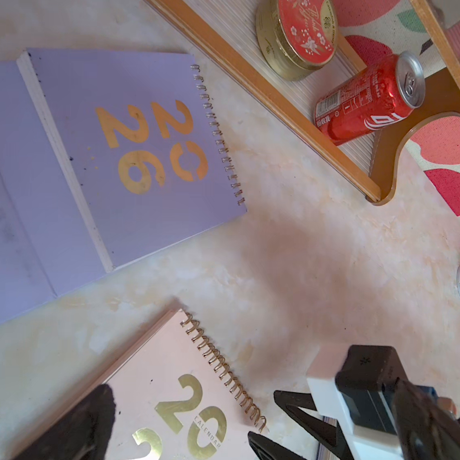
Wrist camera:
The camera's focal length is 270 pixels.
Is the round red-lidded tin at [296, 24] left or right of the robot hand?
right

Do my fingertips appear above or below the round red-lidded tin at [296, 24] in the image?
below

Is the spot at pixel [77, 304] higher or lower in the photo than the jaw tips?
higher

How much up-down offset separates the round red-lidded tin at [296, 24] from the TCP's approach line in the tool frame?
15.1 cm up

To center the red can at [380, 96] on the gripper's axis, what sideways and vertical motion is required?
13.6 cm right and 8.5 cm up

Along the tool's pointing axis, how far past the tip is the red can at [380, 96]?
25.5 cm

